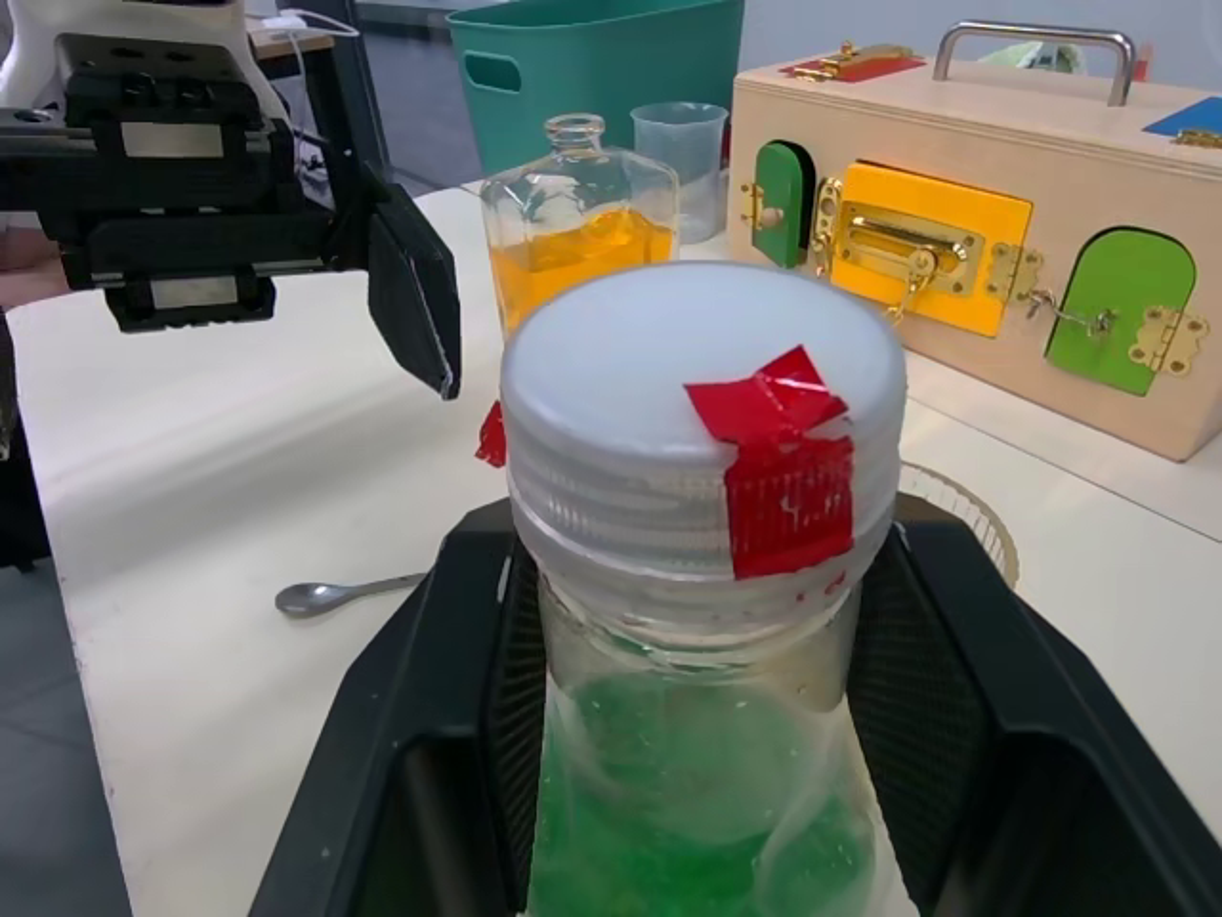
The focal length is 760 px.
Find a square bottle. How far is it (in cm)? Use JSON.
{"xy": [571, 239], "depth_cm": 36.1}
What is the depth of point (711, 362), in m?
0.062
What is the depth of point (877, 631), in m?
0.073
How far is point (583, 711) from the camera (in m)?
0.081
